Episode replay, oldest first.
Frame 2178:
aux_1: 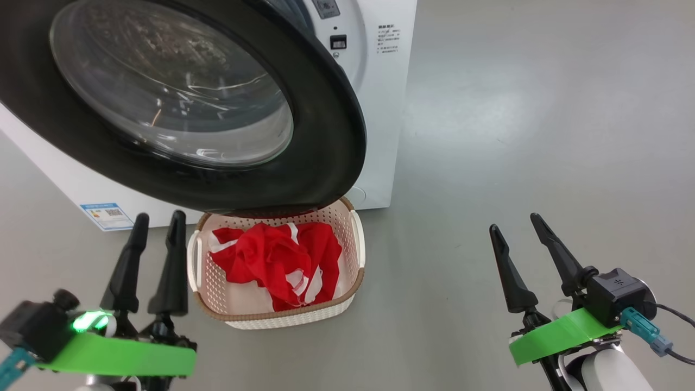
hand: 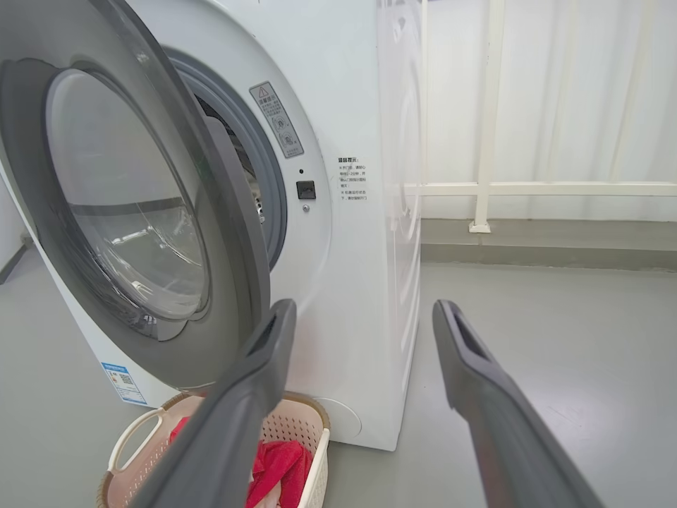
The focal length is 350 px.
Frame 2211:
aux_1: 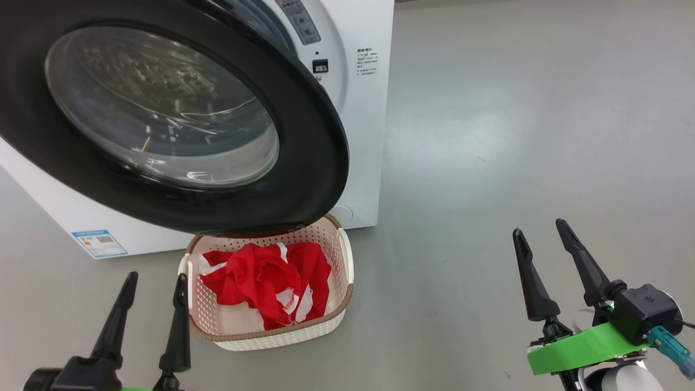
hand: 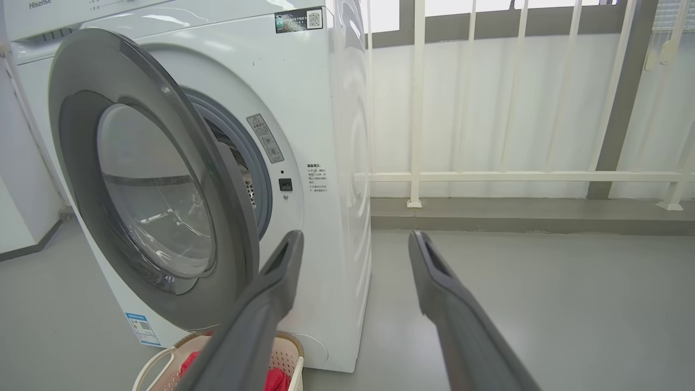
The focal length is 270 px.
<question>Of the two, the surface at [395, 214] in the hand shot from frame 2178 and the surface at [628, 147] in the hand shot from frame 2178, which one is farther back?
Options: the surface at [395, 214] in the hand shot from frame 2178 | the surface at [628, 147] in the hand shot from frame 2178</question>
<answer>the surface at [628, 147] in the hand shot from frame 2178</answer>
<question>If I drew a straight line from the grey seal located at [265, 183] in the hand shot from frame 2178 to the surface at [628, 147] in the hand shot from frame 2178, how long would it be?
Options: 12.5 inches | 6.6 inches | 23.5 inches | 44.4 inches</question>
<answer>44.4 inches</answer>
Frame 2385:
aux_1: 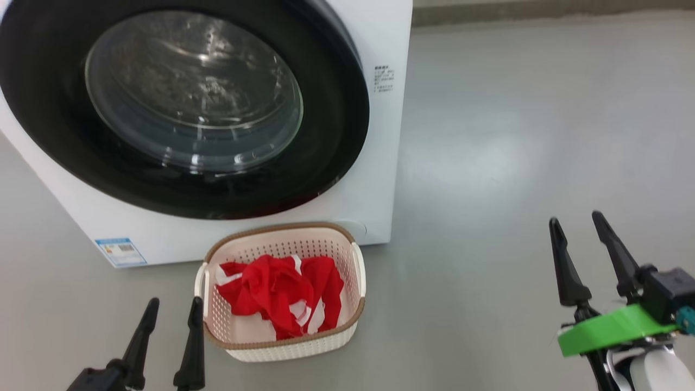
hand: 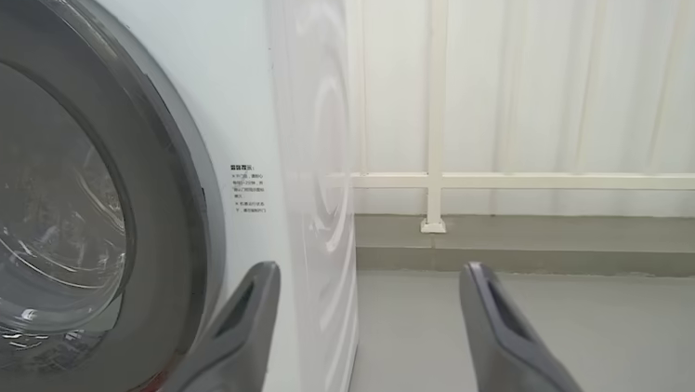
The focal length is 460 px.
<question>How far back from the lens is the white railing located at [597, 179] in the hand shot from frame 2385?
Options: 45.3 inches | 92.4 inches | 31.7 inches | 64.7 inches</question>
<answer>45.3 inches</answer>
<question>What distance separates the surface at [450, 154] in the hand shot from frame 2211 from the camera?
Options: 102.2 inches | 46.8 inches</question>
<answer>46.8 inches</answer>
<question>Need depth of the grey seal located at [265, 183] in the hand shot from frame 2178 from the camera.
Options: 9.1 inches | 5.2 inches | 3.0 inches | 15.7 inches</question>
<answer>15.7 inches</answer>
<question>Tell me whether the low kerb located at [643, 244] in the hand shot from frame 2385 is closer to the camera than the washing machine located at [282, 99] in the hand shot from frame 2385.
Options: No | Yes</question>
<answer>No</answer>
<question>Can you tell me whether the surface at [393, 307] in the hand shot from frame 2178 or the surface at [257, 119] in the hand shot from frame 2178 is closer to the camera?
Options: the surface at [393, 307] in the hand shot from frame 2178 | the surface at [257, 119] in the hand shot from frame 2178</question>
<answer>the surface at [257, 119] in the hand shot from frame 2178</answer>
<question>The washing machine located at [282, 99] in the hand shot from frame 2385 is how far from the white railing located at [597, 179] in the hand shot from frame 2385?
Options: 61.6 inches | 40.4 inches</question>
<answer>40.4 inches</answer>
